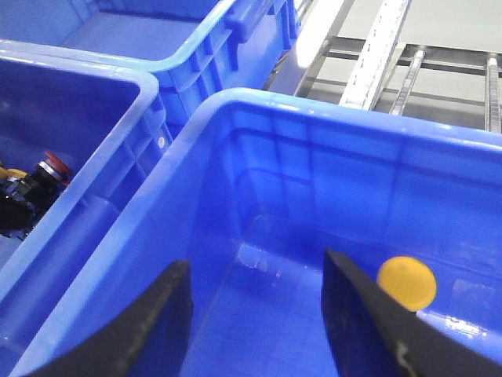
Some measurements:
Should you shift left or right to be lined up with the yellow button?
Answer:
The answer is right.
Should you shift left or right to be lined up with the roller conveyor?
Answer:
The answer is right.
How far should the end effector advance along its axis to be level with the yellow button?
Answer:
About 4.6 in.
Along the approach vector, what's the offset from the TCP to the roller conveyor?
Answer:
16.3 in.
